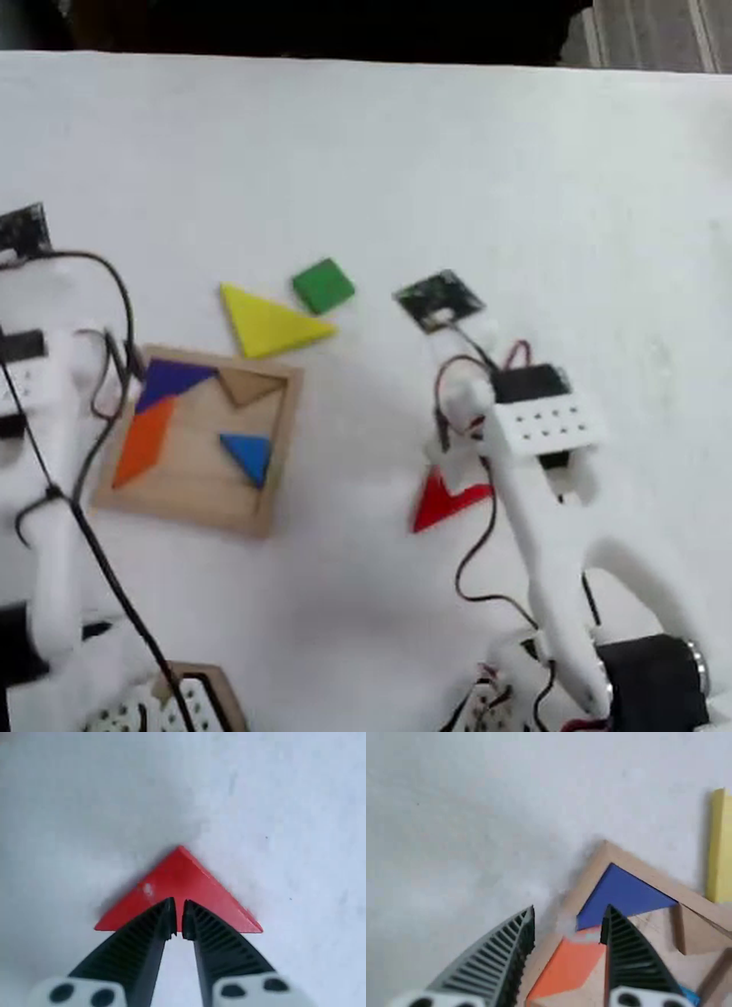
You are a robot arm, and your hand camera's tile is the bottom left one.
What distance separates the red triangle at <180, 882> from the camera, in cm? 14.6 cm
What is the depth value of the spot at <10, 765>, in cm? 13.3 cm
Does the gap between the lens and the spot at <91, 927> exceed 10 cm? yes
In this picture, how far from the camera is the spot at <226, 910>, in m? 0.151 m
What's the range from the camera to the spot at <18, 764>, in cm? 13.4 cm
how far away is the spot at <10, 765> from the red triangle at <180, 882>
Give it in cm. 10.7 cm
